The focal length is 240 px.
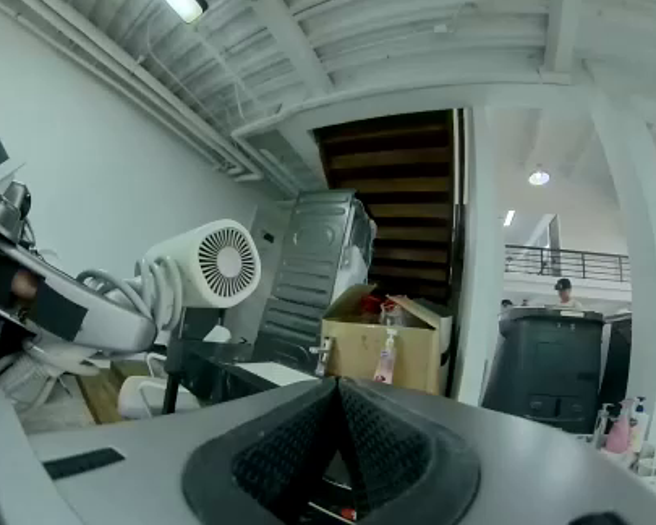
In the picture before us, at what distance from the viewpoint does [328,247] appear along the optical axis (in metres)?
1.592

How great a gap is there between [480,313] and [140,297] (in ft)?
4.131

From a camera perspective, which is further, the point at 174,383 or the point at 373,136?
the point at 373,136

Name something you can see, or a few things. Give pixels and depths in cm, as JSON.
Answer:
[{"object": "hair dryer", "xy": [200, 261], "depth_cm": 17.0}]

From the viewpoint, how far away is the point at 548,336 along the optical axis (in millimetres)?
914

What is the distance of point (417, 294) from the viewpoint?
276.5 centimetres

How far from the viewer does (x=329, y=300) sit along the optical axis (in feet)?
4.835

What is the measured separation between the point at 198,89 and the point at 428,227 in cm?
274.1

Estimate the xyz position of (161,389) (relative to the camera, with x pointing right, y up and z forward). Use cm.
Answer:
(-79.7, -60.1, 96.7)

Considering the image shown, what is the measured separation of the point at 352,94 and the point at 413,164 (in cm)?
79.8

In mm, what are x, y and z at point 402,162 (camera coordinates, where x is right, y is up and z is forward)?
(650, 880, 2001)

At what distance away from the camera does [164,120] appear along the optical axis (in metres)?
1.983

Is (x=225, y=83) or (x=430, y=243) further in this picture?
(x=430, y=243)

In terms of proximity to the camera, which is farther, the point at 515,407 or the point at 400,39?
the point at 400,39

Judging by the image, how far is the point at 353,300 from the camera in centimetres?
135.1

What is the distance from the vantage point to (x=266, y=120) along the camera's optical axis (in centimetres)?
196.1

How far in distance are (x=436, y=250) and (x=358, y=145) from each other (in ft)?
4.465

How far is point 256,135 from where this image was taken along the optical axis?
7.505 ft
